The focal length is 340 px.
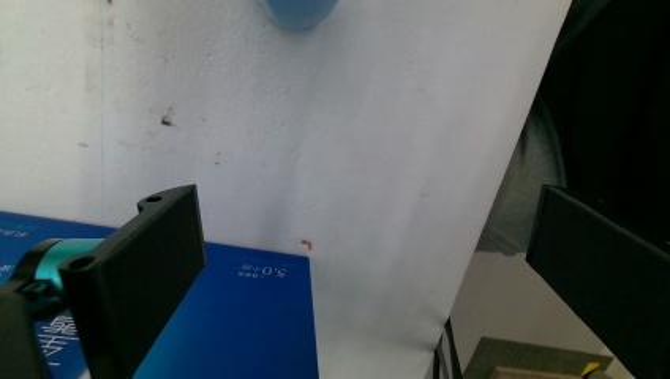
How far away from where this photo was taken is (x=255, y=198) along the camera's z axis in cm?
26.0

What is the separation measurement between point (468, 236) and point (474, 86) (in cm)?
12.5

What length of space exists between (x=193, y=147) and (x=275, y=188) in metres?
0.065

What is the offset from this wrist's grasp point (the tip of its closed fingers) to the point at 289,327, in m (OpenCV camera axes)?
(-0.036, 0.074, 0.087)

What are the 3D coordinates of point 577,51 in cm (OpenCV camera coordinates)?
(24.4, -14.0, 34.3)

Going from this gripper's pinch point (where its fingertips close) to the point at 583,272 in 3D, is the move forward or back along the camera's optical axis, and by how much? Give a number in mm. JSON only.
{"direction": "back", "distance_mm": 33}

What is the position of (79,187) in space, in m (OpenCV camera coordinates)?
(-0.181, -0.002, 0.240)

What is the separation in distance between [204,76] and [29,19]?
0.102 meters

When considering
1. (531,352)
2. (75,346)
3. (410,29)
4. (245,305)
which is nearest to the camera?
(75,346)

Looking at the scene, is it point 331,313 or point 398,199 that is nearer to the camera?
point 398,199

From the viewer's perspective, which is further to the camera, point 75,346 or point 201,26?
point 201,26

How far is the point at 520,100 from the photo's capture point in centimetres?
25.9

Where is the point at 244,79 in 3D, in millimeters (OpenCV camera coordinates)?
(-61, -74, 231)

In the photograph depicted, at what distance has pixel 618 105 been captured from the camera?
0.315 meters

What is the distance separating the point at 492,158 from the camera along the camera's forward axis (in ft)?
0.896

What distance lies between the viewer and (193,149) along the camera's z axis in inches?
9.52

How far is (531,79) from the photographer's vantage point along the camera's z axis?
0.835 ft

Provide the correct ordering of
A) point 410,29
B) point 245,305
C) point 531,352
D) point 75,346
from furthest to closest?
point 531,352 > point 410,29 > point 245,305 > point 75,346

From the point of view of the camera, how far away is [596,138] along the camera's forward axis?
0.337 metres

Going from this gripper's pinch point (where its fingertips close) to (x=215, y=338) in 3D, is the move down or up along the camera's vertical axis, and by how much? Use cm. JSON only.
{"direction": "down", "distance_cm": 7.2}

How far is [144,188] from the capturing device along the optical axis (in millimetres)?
247

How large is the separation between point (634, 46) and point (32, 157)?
1.586 ft

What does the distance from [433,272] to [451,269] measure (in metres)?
0.016

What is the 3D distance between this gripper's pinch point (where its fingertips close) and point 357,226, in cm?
16.7

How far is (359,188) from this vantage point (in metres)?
0.268

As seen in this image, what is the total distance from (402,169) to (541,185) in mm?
224

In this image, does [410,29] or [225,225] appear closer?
[410,29]
